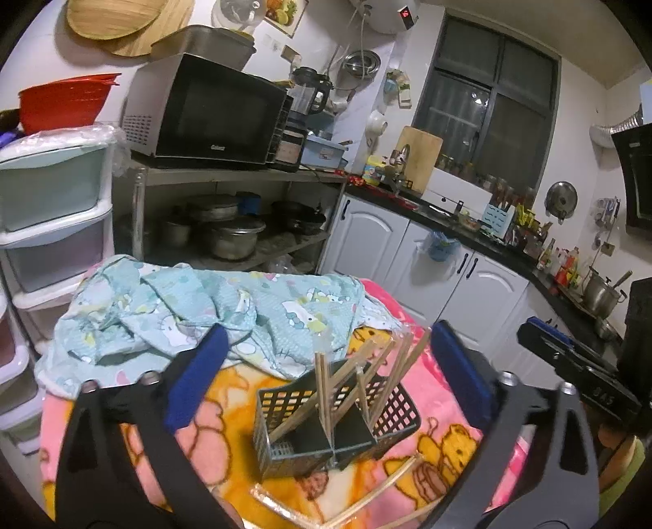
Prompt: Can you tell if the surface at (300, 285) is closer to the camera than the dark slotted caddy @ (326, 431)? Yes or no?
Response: No

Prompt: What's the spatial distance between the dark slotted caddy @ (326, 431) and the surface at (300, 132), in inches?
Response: 37.0

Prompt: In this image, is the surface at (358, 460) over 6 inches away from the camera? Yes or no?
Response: Yes

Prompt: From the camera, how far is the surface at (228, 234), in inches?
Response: 32.1

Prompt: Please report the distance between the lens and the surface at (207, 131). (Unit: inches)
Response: 20.5

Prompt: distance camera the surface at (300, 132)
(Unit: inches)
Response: 34.3

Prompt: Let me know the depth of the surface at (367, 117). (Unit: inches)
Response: 59.3

